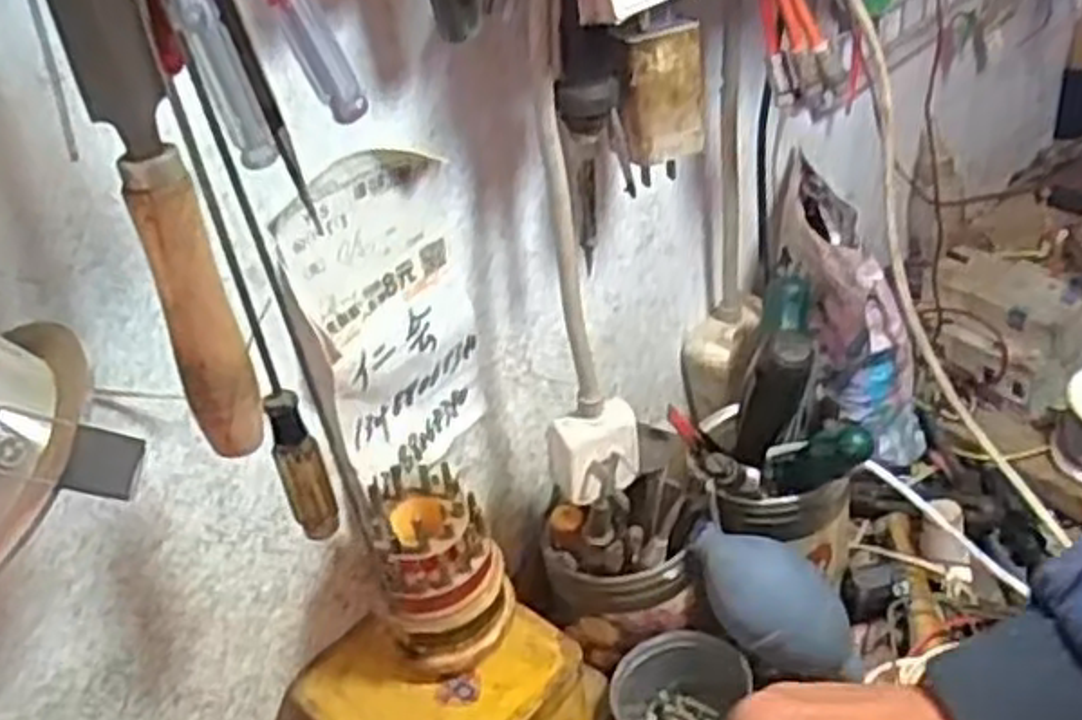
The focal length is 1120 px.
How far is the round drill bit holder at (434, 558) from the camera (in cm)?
48.4
